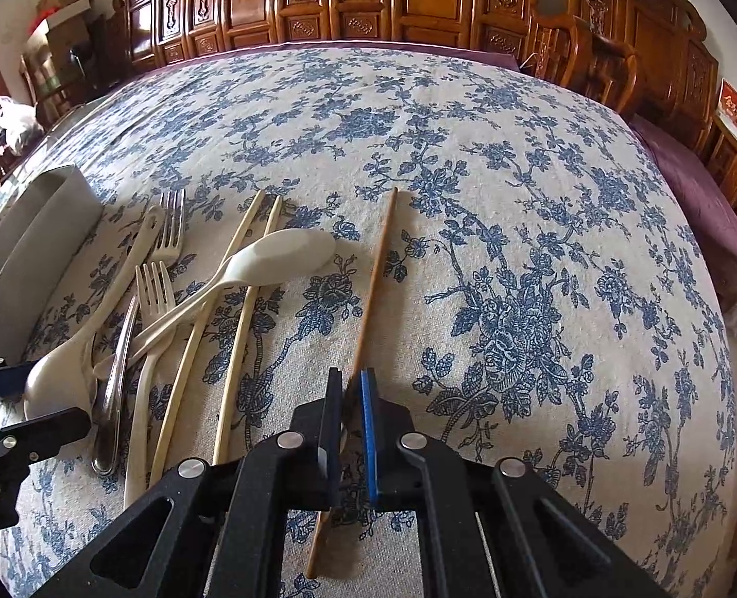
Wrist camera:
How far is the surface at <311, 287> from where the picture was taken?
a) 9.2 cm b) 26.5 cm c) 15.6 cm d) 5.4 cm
c
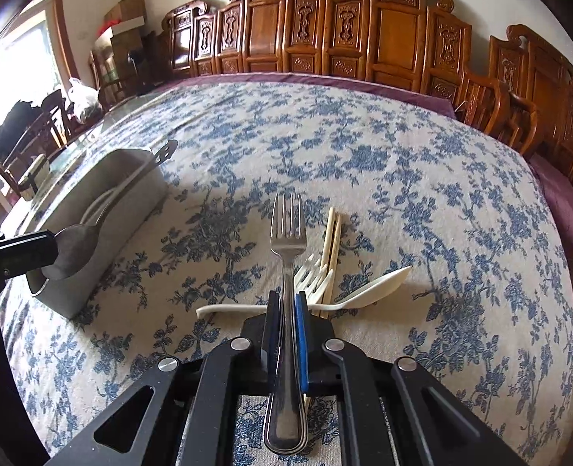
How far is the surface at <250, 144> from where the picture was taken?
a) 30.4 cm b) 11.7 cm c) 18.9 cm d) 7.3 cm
a
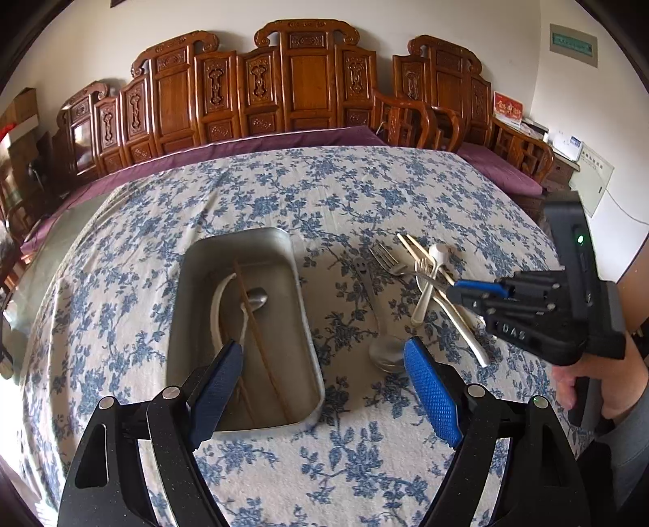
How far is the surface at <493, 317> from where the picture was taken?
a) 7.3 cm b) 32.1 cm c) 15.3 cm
c
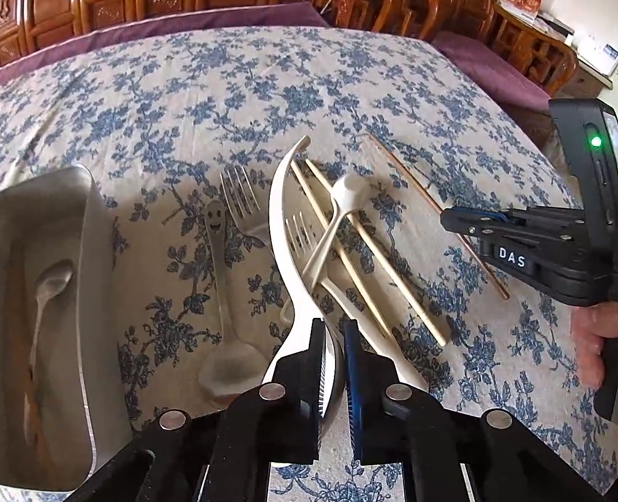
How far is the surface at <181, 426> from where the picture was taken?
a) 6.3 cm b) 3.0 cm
a
